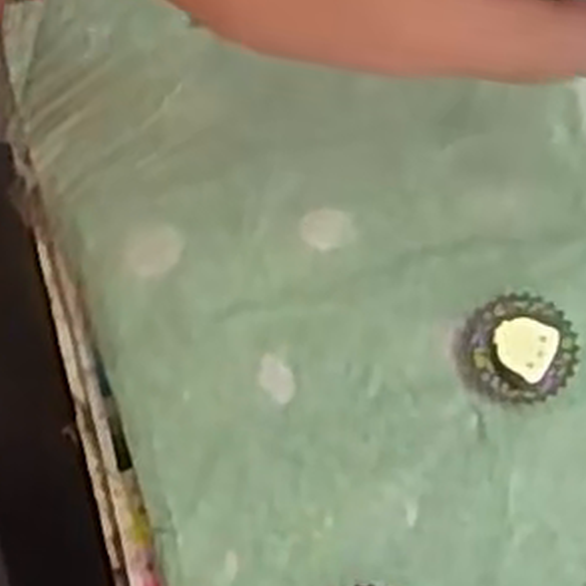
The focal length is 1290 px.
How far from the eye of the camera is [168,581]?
0.315 m

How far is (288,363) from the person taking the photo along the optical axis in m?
0.331

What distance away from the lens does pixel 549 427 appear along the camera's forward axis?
0.323 meters

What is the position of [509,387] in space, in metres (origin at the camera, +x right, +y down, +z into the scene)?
(0.055, 0.024, 0.323)

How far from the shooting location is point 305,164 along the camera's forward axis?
0.347 metres

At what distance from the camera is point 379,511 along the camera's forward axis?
319 mm

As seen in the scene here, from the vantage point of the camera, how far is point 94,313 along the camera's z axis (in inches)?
13.33

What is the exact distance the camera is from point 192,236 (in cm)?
34.0

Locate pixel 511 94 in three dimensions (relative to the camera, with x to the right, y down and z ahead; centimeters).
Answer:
(5.9, -5.3, 35.0)

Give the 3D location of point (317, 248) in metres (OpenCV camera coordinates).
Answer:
(0.007, -0.012, 0.340)

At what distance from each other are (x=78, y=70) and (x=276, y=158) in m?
0.058

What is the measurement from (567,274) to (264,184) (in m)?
0.083

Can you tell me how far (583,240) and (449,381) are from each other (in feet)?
0.174

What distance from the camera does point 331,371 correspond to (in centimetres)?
33.0

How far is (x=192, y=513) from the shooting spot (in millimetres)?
318

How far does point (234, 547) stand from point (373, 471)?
0.040 metres

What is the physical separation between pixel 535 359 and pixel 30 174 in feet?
0.472
